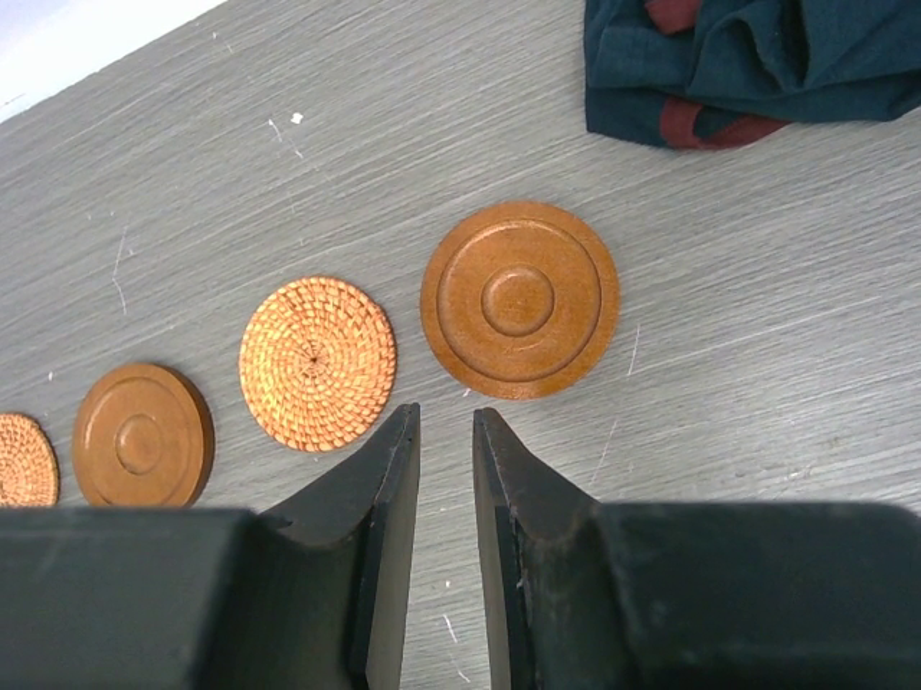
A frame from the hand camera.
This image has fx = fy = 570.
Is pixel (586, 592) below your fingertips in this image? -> Yes.
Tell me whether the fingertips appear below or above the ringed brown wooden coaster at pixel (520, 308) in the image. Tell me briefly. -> In the image, the fingertips are below the ringed brown wooden coaster at pixel (520, 308).
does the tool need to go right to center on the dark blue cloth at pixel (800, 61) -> Yes
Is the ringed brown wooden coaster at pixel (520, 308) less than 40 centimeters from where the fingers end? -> Yes
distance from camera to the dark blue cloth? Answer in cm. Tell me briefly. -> About 23.3 centimeters from the camera.
